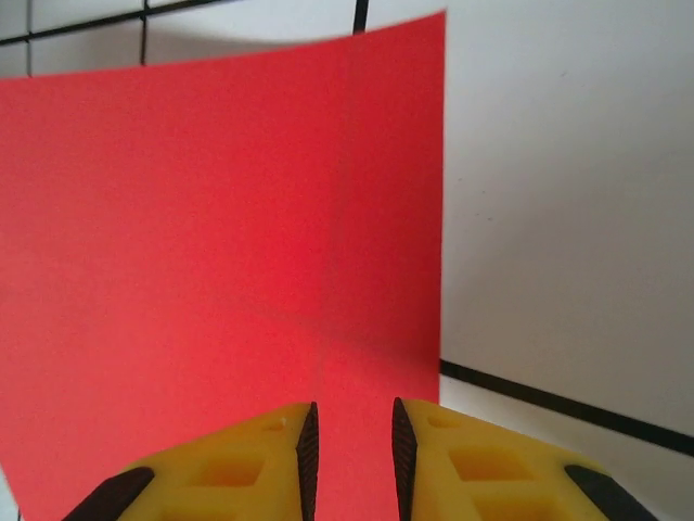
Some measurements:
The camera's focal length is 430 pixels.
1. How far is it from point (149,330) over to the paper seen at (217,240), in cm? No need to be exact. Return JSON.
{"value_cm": 6}
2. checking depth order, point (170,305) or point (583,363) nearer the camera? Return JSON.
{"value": "point (583,363)"}
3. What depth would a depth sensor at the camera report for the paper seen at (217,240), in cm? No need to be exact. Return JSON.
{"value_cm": 15}
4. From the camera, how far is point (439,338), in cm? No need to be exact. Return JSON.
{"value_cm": 11}
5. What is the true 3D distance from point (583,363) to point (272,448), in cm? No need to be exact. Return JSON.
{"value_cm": 7}
